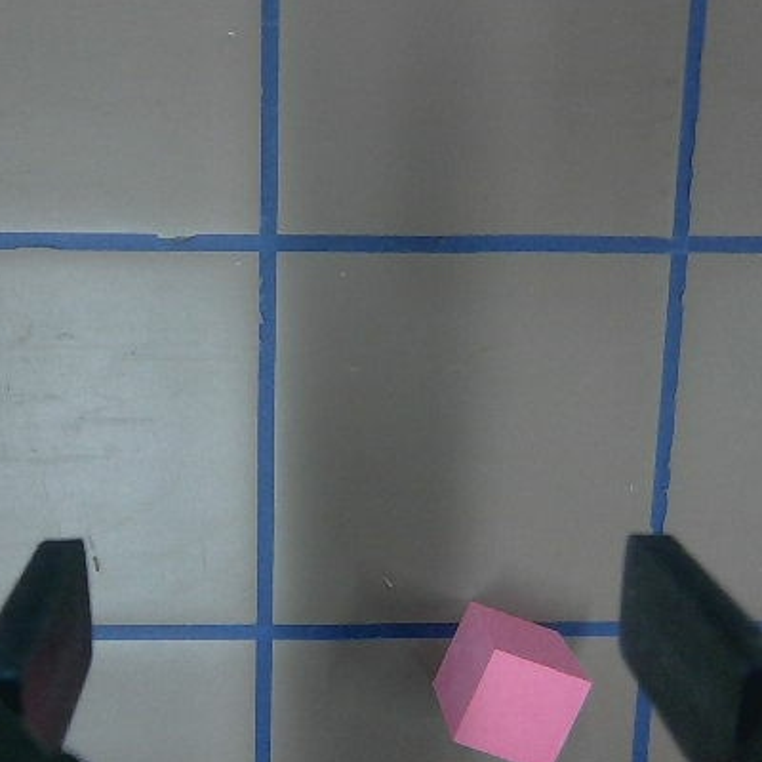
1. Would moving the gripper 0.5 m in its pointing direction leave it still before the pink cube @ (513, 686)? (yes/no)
No.
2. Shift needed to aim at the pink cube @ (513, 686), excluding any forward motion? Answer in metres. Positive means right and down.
(0.105, 0.215)
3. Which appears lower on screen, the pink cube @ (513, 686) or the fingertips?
The pink cube @ (513, 686).
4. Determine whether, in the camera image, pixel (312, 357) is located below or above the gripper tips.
Above.
